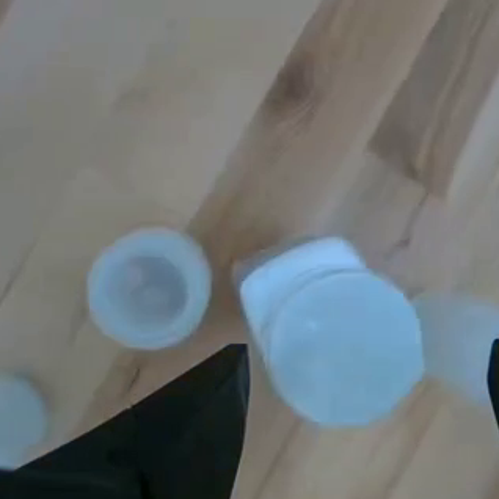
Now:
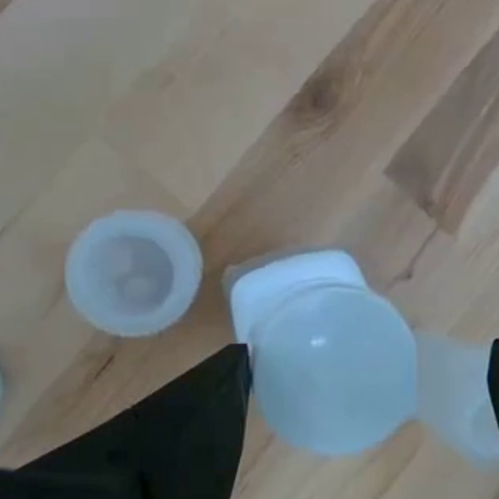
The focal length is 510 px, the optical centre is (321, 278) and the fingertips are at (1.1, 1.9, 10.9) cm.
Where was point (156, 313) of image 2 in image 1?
[176, 322]
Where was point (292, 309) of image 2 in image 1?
[303, 303]
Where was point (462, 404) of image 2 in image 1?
[474, 359]
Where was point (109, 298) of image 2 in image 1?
[130, 317]
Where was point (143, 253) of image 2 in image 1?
[153, 269]
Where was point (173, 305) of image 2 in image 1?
[190, 312]
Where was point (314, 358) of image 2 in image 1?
[323, 341]
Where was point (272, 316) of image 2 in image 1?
[285, 311]
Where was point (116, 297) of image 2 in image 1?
[136, 314]
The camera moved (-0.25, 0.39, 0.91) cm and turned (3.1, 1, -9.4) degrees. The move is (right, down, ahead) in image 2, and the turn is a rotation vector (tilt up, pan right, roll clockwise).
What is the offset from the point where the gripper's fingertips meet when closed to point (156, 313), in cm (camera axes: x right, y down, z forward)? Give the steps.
Match in image 1: (176, 322)
Lens distortion: small
With the camera's turn undone = (176, 322) rotated by (-3.1, -1, 9.4) degrees = (158, 325)
Parallax in y = 325 - 313 = 12 px
Pixels from centre = 325 - 278 = 47 px
Depth = (focal length × move down - pixels from centre × move ahead) / parallax = (510 × 0.39 - 47 × 0.91) / 12 = (198.9 - 42.77) / 12 = 156.13 / 12 = 13.0 cm
Right of the camera = (x - centre x) × depth / focal length = (156 - 321) × 13.0 / 510 = -4.2 cm
Down from the camera = (y - centre y) × depth / focal length = (313 - 278) × 13.0 / 510 = 0.9 cm
Offset = (right, down, depth) - fingertips = (-4.2, 0.9, 13.0) - (1.1, 1.9, 10.9) = (-5.3, -1.0, 2.1) cm
Would the fingertips close on that exact spot? no
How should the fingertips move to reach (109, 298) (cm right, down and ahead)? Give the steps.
Match in image 1: (130, 317)
Lens distortion: small
With the camera's turn undone = (130, 317) rotated by (-3.1, -1, 9.4) degrees = (113, 312)
Parallax in y = 312 - 298 = 14 px
Pixels from centre = 312 - 278 = 34 px
Depth = (focal length × move down - pixels from centre × move ahead) / parallax = (510 × 0.39 - 34 × 0.91) / 14 = (198.9 - 30.94) / 14 = 167.96 / 14 = 12.0 cm
Right of the camera = (x - centre x) × depth / focal length = (109 - 321) × 12.0 / 510 = -5.0 cm
Down from the camera = (y - centre y) × depth / focal length = (298 - 278) × 12.0 / 510 = 0.5 cm
Offset = (right, down, depth) - fingertips = (-5.0, 0.5, 12.0) - (1.1, 1.9, 10.9) = (-6.1, -1.4, 1.1) cm
Would the fingertips close on that exact spot? no
